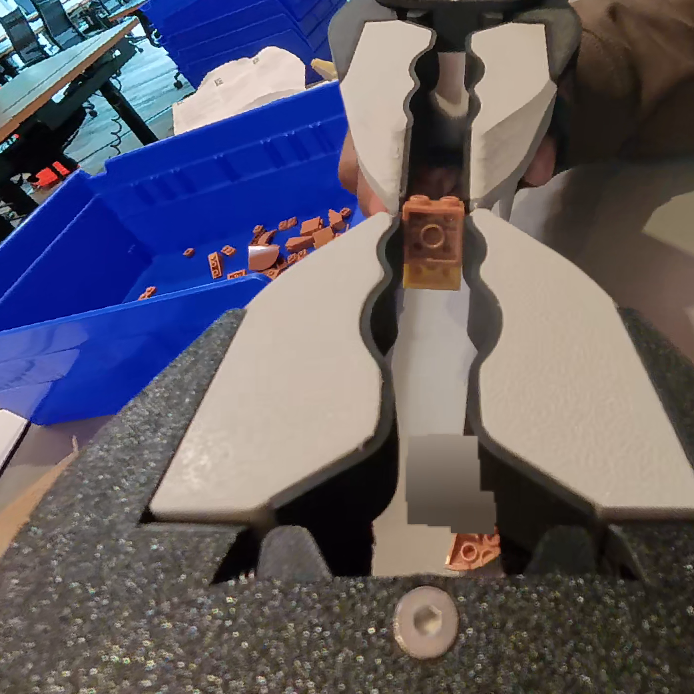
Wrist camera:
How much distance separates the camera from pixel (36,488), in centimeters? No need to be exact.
~40cm.
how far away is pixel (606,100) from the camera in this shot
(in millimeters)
~266mm.
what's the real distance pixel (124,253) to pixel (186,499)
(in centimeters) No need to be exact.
~51cm.
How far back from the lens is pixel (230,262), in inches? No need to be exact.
~19in.
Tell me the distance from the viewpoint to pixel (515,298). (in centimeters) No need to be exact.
~9cm.
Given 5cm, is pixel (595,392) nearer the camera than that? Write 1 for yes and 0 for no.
0
